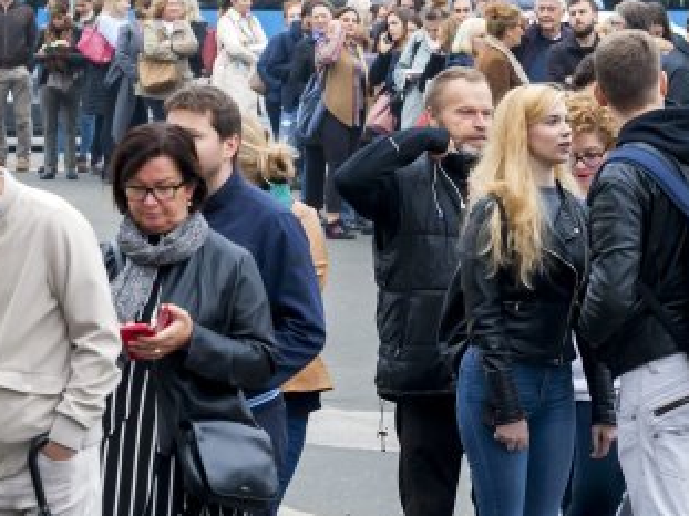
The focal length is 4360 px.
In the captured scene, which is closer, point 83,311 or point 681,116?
point 83,311

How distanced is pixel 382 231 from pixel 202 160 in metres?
1.45

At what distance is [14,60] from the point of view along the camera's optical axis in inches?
1572

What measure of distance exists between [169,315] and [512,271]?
5.57 feet

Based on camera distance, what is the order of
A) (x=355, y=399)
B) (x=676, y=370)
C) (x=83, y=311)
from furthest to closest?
(x=355, y=399)
(x=676, y=370)
(x=83, y=311)

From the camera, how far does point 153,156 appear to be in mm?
9945

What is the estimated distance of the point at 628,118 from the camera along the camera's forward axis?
11479 mm

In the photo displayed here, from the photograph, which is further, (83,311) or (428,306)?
(428,306)

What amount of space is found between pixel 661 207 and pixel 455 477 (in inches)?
50.4

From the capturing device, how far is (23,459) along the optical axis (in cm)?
960

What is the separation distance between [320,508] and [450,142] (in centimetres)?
490

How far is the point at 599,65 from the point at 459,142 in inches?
22.1

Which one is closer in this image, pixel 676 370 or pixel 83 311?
pixel 83 311

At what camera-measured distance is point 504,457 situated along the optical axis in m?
11.4

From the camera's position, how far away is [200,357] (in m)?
9.84

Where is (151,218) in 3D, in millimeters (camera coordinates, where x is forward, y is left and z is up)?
(10002, 442, 91)

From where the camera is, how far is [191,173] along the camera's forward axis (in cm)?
1001

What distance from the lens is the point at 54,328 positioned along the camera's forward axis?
9.62 metres

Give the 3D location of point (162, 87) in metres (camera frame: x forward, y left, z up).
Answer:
(36.73, 1.53, 1.44)

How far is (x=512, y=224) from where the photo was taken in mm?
11196

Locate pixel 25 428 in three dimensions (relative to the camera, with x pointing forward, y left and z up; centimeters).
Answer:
(954, 70, -37)

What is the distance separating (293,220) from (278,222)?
0.14ft

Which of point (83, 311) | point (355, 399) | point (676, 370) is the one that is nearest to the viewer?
point (83, 311)
